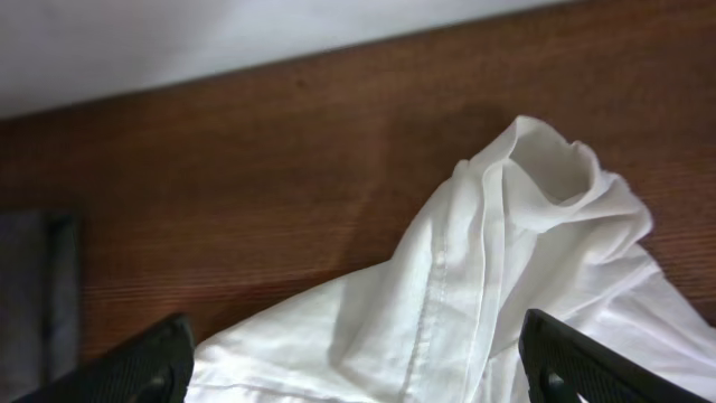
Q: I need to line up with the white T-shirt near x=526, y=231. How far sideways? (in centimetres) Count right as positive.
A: +7.4
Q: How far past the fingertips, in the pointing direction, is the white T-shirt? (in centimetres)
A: 6.7
